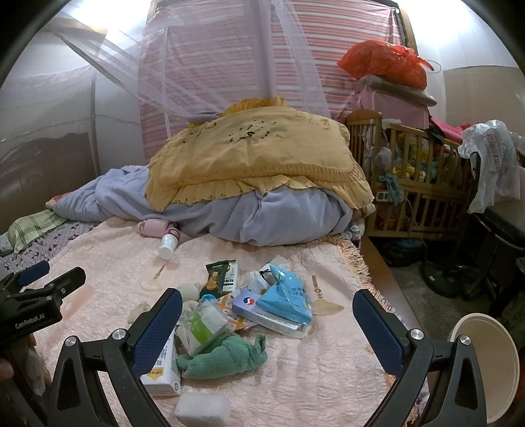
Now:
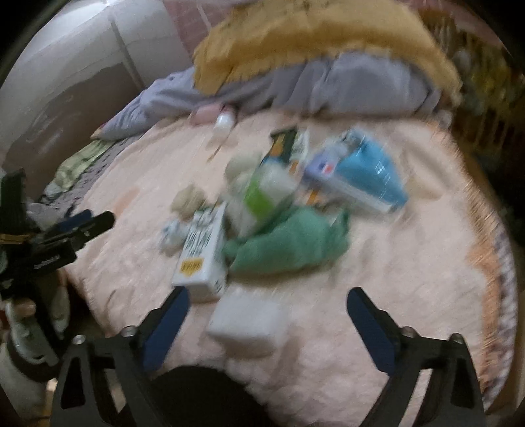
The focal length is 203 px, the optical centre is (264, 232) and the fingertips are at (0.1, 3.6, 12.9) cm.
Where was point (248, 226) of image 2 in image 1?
[194, 347]
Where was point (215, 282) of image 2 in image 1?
[174, 384]
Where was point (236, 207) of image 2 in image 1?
[184, 332]
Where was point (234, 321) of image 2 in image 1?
[194, 408]
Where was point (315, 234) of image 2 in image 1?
[241, 353]
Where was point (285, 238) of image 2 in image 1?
[221, 357]
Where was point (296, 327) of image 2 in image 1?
[236, 412]
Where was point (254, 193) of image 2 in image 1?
[197, 326]
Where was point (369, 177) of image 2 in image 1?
[283, 306]
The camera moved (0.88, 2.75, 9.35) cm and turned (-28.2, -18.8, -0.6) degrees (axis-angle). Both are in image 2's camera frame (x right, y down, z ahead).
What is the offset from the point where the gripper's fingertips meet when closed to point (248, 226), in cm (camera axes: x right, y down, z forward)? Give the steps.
Match in image 1: (194, 347)
Lens distortion: too large to triangulate
Estimated depth: about 19.5 cm
Right of the camera = (x - centre x) * depth / focal length = (248 - 264) * 19.5 / 203 = -1.5 cm
Down from the camera = (y - centre y) * depth / focal length = (226 - 232) * 19.5 / 203 = -0.6 cm
From the fingertips = (right, down, depth) - fingertips = (-1.5, -0.6, 19.5) - (0.1, 3.6, 12.9) = (-1.6, -4.2, 6.6) cm
Is that point where the fingertips would close? no
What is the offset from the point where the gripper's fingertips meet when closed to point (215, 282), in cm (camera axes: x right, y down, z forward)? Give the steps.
Match in image 1: (174, 384)
Lens distortion: too large to triangulate
Estimated depth: about 18.5 cm
Right of the camera: about -4.7 cm
Down from the camera: about 4.7 cm
From the fingertips = (right, down, depth) - fingertips = (-4.7, 4.7, 18.5) - (0.1, 3.6, 12.9) = (-4.8, 1.1, 5.6) cm
Is that point where the fingertips would close? no
